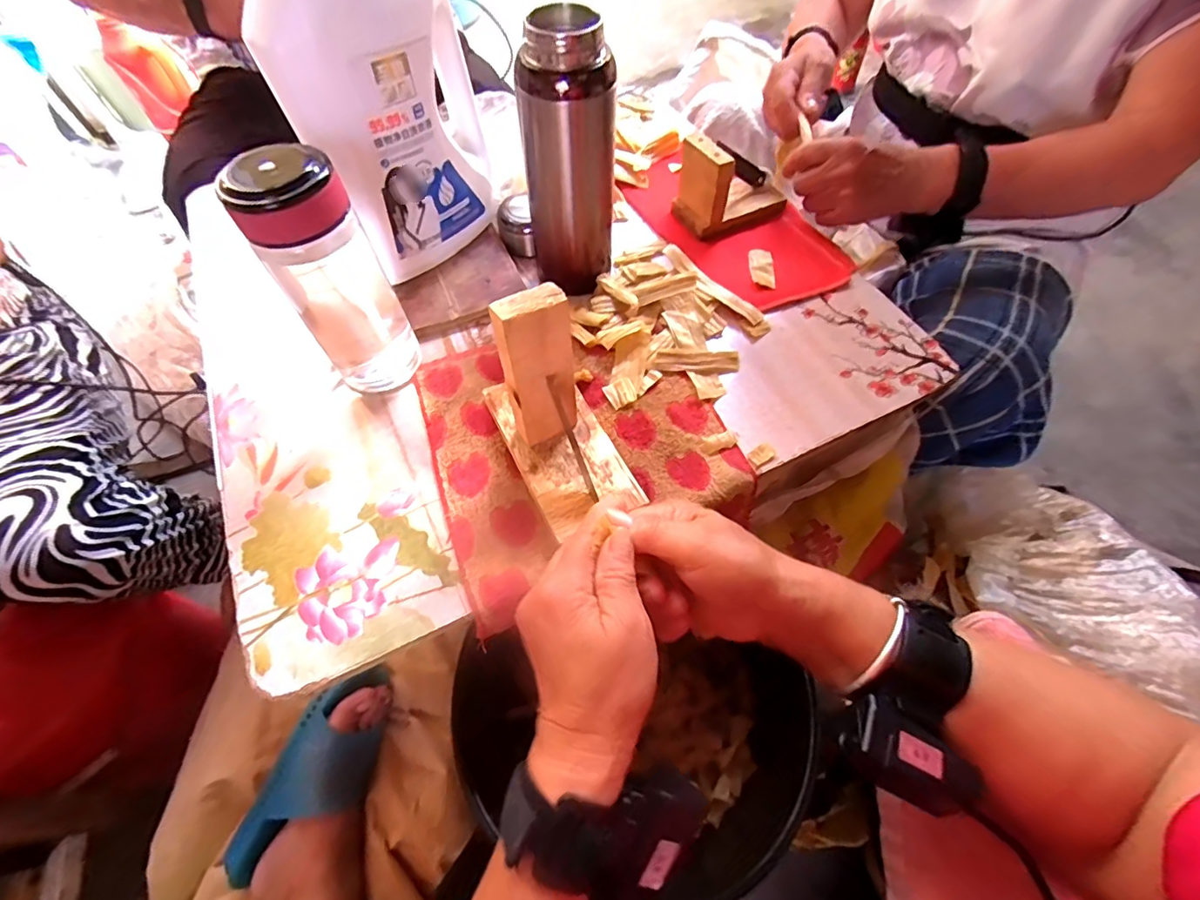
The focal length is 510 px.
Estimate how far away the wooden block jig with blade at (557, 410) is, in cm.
33.8
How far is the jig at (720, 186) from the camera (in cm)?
52.3
